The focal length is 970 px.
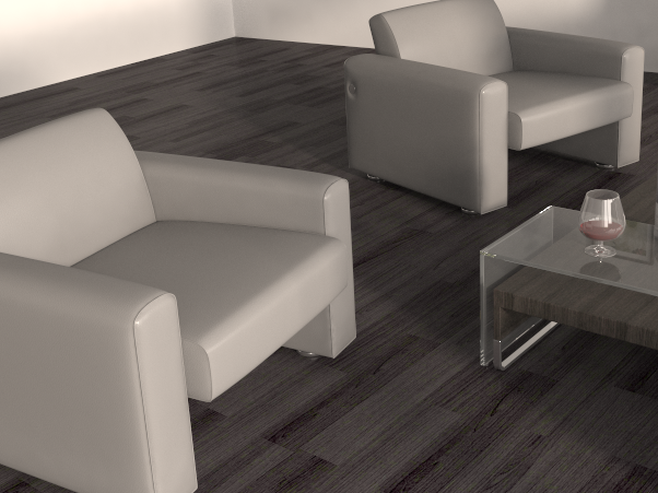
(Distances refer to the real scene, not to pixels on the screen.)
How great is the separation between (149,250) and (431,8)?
2.16m

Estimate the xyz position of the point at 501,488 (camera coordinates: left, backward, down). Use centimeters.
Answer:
(-38, -224, 54)

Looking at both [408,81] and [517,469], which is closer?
[517,469]

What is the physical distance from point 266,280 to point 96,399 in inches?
19.7

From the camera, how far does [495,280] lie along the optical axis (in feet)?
8.77

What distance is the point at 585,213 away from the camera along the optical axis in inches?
98.1

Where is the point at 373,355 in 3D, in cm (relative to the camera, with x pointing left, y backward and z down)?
(-12, -282, 31)

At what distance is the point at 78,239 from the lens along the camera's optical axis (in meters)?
2.58

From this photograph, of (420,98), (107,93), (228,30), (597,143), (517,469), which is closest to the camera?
(517,469)

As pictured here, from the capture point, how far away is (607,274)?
242 centimetres

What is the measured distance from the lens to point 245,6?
768 centimetres

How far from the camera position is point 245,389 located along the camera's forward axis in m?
2.67

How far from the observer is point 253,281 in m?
2.32

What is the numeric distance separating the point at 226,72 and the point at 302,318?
444 centimetres

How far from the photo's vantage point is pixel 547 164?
4.34 metres

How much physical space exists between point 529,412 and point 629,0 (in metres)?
3.96

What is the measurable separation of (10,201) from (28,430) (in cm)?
58

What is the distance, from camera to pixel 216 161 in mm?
2806

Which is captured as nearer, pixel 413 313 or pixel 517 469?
pixel 517 469

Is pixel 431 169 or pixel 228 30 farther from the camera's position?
pixel 228 30

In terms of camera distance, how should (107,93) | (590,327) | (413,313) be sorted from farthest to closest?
(107,93) > (413,313) > (590,327)

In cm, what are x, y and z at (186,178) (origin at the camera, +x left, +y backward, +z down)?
(41, -277, -20)

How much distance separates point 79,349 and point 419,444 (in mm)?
876
